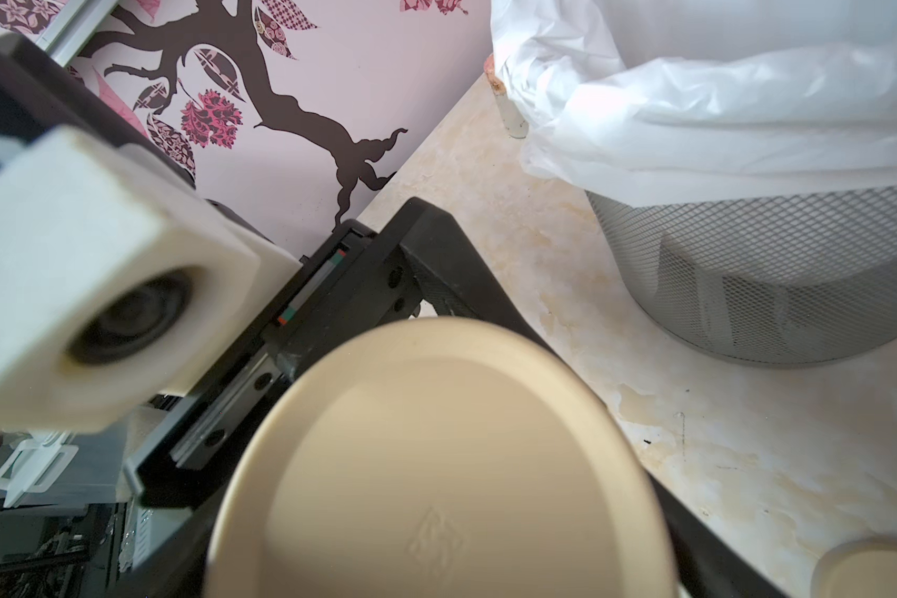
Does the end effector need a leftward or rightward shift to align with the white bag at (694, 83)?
Right.
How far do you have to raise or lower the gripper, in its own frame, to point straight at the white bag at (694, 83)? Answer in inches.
Up 3.4 in.
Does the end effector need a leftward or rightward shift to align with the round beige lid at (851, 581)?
Right.
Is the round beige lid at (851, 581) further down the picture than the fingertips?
Yes.
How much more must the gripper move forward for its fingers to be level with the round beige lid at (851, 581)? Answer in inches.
2.0 in.
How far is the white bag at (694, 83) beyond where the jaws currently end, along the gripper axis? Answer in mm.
49 mm.
